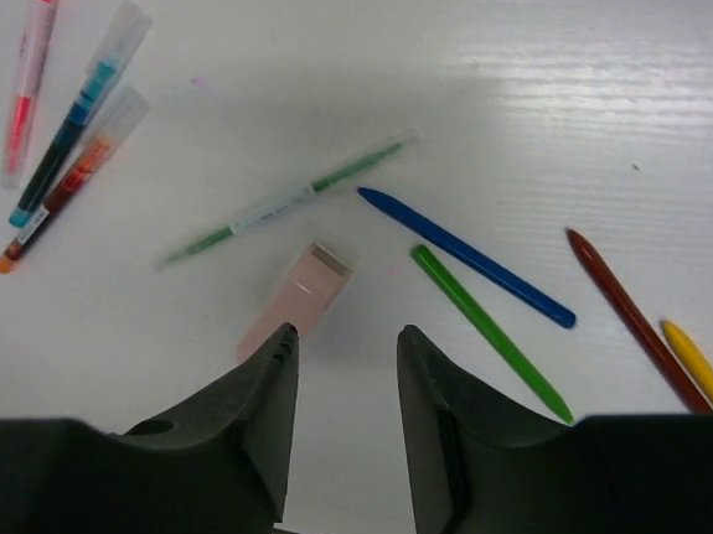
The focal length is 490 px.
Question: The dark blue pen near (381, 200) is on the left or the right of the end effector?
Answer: right

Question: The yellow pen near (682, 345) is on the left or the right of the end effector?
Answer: right

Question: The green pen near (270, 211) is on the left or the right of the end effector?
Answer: left

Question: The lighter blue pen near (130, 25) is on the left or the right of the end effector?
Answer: left

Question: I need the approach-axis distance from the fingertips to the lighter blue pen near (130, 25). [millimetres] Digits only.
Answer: 154

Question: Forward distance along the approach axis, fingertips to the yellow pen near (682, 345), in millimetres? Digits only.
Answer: 32

